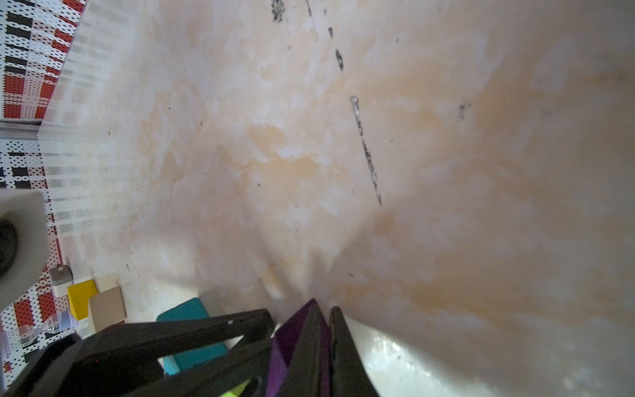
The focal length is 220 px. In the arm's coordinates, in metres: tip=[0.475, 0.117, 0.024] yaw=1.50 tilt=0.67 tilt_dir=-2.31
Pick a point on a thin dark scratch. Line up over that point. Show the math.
Thin dark scratch: at (354, 98)
Going straight down, the gripper lands at: (335, 307)
Gap right in the picture ≈ 0.011 m
Gap up in the picture ≈ 0.088 m
Picture right, in the arm's axes = (cos(yaw), sin(yaw)) = (cos(1.50), sin(1.50)) = (0.071, 0.997)
Picture up, in the arm's axes = (-sin(yaw), cos(yaw)) = (-0.997, 0.071)
Move = gap right × picture right + gap up × picture up = 0.011 × (0.071, 0.997) + 0.088 × (-0.997, 0.071) = (-0.087, 0.017) m
New position = tip + move = (0.475, 0.117) + (-0.087, 0.017) = (0.388, 0.134) m
Length of the move = √((-0.087)² + 0.017²) = 0.089 m
Lined up to begin with (within 0.02 m)? 0.089 ≥ 0.02, so no
